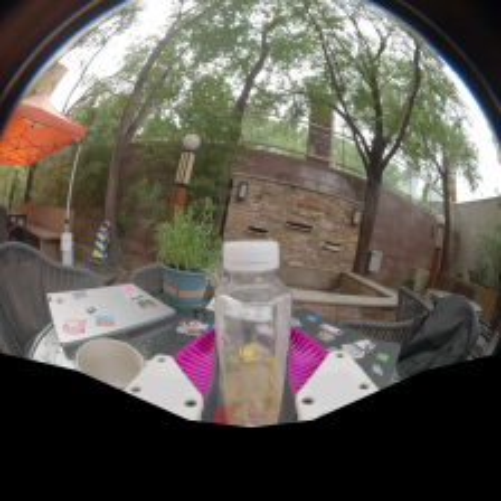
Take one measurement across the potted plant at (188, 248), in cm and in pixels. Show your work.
Actual size ≈ 26.5 cm
Edges: (181, 210), (199, 305)
Size in pixels = √((199 - 181)² + (305 - 210)²) = 97 px
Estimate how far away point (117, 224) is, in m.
2.579
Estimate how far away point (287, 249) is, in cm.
310.1
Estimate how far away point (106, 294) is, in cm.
40.0
